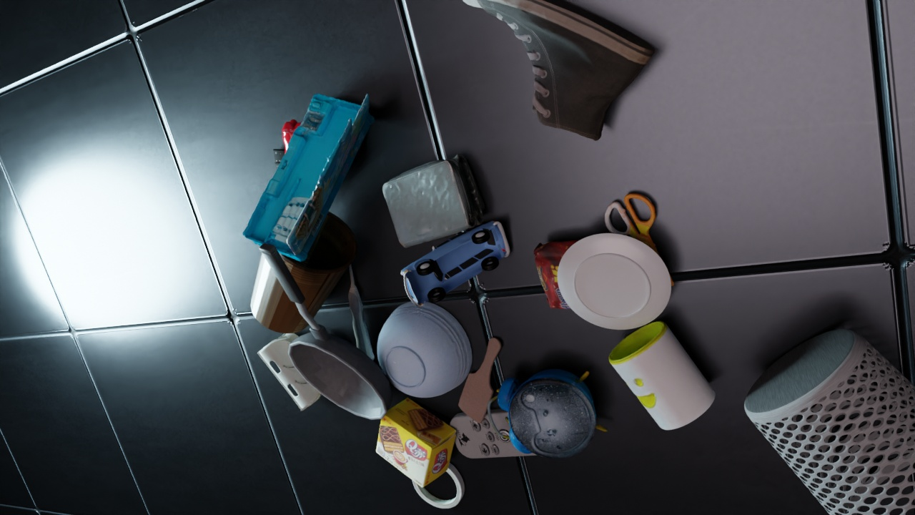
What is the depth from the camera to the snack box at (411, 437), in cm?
102.4
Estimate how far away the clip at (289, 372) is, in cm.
108.8
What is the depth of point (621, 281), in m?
0.780
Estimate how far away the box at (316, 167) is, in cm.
86.3
